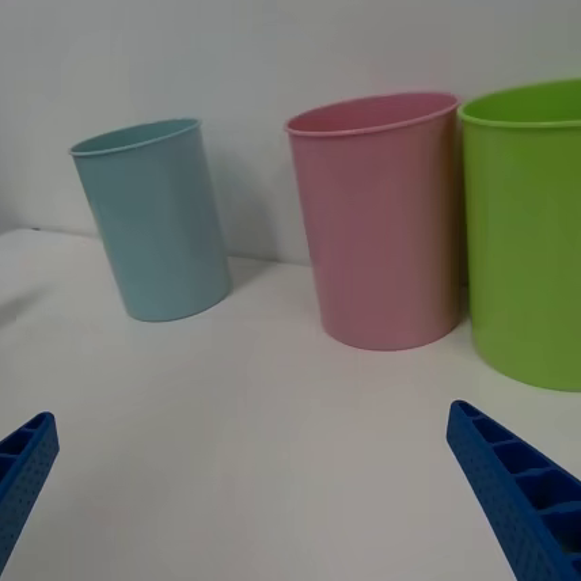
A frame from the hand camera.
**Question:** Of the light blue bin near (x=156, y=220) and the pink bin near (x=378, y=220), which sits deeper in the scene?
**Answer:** the light blue bin

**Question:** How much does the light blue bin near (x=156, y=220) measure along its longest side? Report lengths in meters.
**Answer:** 0.261 meters

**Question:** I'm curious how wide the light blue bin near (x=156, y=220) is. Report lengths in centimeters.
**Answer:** 14.0 centimeters

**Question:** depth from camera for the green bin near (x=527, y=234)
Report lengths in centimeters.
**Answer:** 37.2 centimeters

